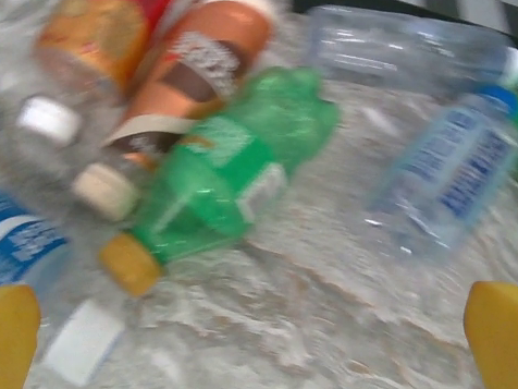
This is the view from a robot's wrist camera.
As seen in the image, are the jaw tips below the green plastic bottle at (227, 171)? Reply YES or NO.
YES.
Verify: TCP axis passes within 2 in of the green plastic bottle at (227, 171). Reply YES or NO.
YES.
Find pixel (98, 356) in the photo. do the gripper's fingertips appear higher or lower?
Higher.
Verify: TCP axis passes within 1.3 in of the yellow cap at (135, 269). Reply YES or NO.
NO.
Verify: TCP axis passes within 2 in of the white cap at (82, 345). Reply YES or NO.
NO.
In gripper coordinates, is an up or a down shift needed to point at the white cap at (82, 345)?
Down.
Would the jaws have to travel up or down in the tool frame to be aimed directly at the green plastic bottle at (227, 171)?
Down.
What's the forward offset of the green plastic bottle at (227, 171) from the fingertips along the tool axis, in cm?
11.4 cm.
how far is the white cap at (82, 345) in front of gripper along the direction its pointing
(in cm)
5.1 cm.
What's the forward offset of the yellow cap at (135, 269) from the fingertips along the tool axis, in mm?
82 mm.
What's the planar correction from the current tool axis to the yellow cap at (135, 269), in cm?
Left 5.1 cm, down 6.2 cm.
